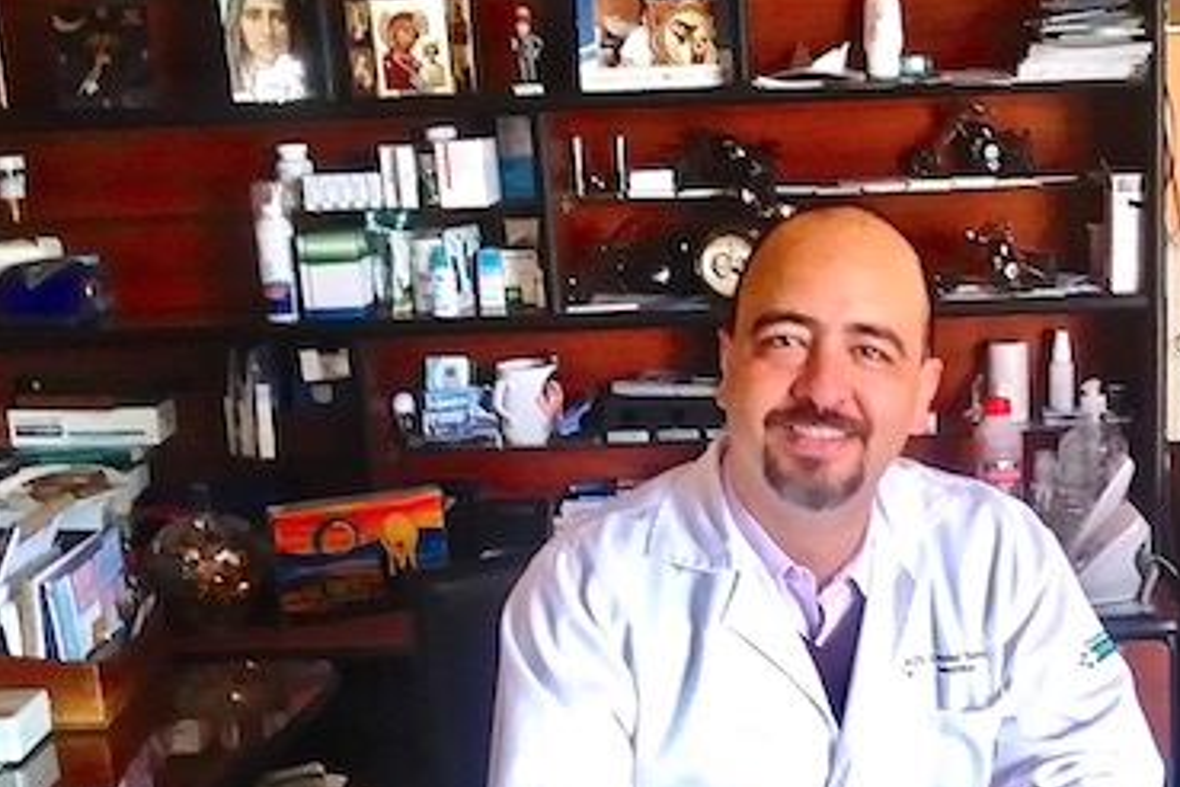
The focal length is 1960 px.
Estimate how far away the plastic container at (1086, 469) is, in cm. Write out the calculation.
Opposite edges: (1107, 397), (1065, 552)
Real size ≈ 24.9 cm
Size in pixels = √((1107 − 1065)² + (552 − 397)²) = 161 px
Distance = focal length × real size / size in pixels = 1960 × 24.9 / 161 = 303.1 cm
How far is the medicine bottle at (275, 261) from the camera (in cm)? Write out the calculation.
Opposite edges: (270, 179), (280, 324)
Real size ≈ 22.1 cm
Size in pixels = √((280 − 270)² + (324 − 179)²) = 145 px
Distance = focal length × real size / size in pixels = 1960 × 22.1 / 145 = 298.7 cm
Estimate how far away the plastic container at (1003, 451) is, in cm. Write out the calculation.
Opposite edges: (998, 394), (1000, 491)
Real size ≈ 15.0 cm
Size in pixels = √((1000 − 998)² + (491 − 394)²) = 97 px
Distance = focal length × real size / size in pixels = 1960 × 15.0 / 97 = 303.1 cm
